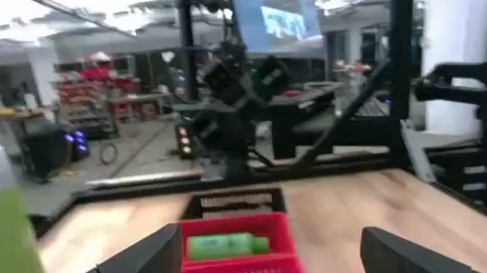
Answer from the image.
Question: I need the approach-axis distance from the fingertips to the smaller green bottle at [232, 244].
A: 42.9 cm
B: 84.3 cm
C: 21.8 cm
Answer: C

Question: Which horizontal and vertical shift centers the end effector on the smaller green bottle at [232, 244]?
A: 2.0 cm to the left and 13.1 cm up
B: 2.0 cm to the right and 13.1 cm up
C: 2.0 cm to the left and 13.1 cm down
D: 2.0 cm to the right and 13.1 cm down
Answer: C

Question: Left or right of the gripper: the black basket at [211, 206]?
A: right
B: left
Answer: B

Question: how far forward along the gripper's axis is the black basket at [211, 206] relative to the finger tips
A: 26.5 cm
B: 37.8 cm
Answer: B

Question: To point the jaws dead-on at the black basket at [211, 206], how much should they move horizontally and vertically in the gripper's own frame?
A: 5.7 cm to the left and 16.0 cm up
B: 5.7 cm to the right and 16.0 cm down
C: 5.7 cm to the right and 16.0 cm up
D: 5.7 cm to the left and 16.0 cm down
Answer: D

